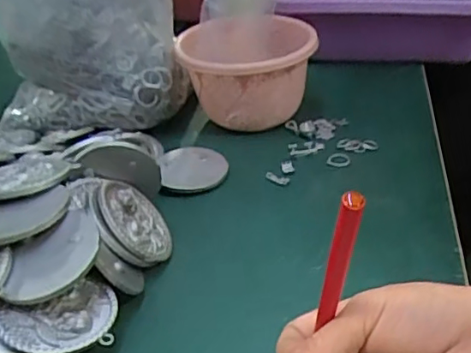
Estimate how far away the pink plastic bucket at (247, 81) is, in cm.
63.5
